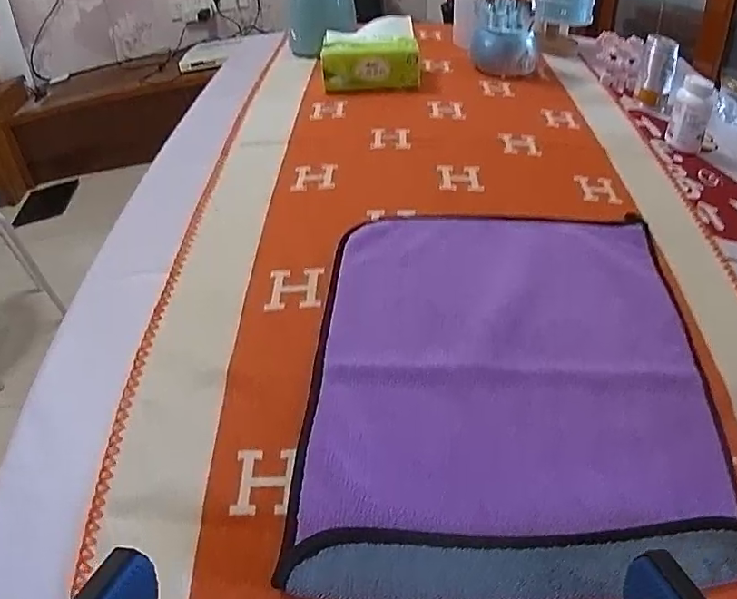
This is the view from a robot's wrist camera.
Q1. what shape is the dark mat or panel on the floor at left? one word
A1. rectangular

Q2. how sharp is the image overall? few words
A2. slightly soft, a bit grainy

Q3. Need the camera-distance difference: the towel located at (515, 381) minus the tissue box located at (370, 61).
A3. -34.7 cm.

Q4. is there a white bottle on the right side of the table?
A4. Yes, a small white bottle is near the right edge.

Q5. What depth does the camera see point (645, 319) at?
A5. 41.5 cm.

